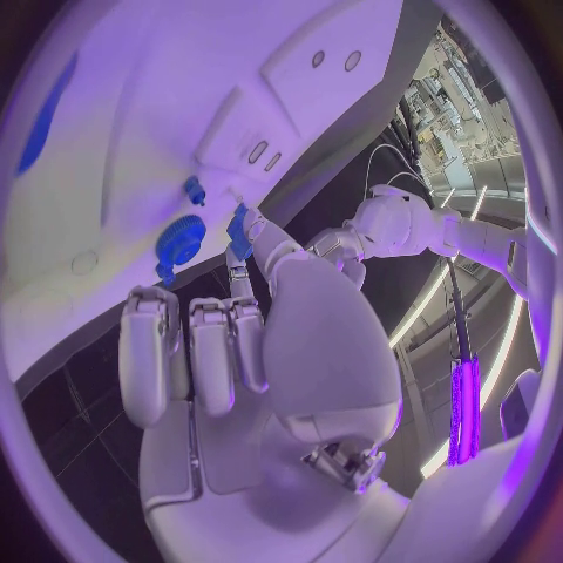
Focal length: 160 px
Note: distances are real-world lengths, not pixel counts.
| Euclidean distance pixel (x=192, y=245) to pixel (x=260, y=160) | 105 millimeters |
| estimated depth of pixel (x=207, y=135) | 86 millimeters |
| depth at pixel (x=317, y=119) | 144 millimeters |
